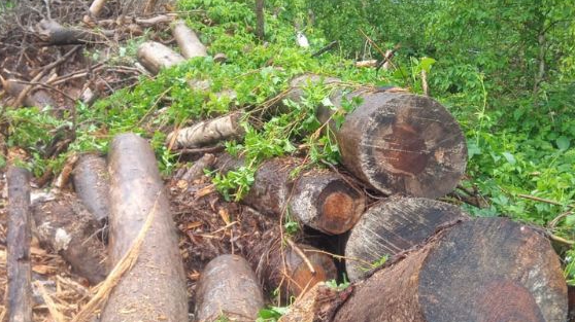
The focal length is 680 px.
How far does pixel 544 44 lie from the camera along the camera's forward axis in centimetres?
751

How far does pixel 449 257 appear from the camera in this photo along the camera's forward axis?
7.68 feet

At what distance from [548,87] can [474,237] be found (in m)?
5.68

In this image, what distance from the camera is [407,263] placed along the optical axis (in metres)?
2.57

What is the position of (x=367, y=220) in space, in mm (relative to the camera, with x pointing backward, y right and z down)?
(-3968, 463, 348)

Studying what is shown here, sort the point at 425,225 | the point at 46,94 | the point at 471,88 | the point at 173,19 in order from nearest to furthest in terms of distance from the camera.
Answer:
the point at 425,225 → the point at 471,88 → the point at 46,94 → the point at 173,19

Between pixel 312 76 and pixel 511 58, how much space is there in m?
3.33

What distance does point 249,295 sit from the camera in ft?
12.7

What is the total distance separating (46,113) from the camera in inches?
273

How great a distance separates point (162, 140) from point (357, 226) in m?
2.63

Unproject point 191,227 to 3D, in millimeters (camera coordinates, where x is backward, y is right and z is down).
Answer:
(-4912, -697, 485)

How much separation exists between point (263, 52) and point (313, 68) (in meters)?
1.67

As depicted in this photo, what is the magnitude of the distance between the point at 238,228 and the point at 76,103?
147 inches

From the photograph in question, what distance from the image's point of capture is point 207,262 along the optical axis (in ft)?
15.2

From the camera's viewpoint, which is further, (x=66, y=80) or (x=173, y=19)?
(x=173, y=19)

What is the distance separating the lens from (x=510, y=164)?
4.96 m

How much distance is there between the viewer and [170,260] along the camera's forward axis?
4.13 meters

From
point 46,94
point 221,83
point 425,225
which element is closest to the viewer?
point 425,225

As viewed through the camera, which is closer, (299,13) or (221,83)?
(221,83)

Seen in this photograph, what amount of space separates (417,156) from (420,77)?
864 millimetres

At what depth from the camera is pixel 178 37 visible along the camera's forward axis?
9.52 meters

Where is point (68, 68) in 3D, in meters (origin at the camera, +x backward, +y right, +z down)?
(-9.31, -2.99, -1.26)

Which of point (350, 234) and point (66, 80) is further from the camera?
point (66, 80)
